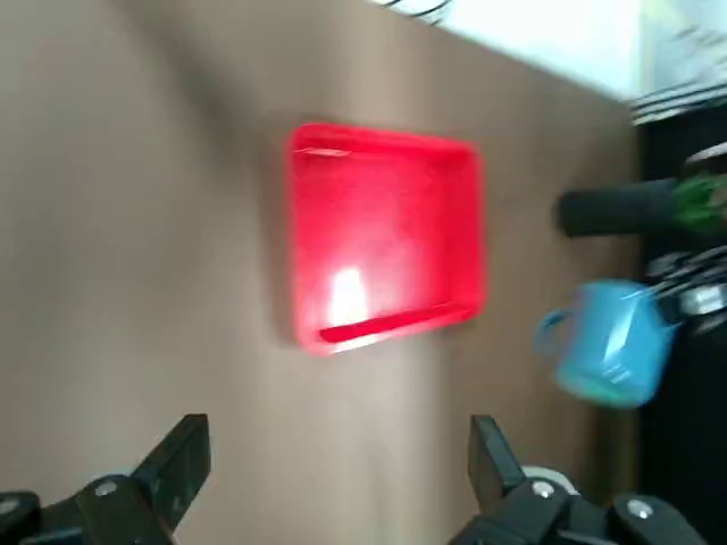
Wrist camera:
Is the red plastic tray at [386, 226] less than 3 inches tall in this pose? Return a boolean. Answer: true
